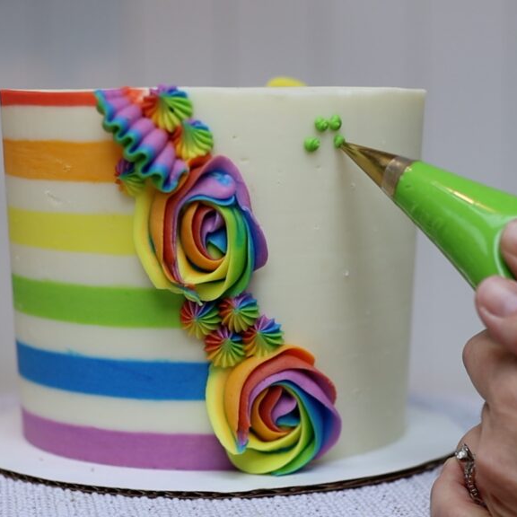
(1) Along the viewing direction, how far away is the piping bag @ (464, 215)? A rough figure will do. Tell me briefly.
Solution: It's 603 millimeters away.
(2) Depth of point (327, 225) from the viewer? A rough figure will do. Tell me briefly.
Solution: 683 millimeters or so.
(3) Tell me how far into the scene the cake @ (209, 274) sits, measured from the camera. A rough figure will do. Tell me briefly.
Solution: I'd estimate 661 millimeters.
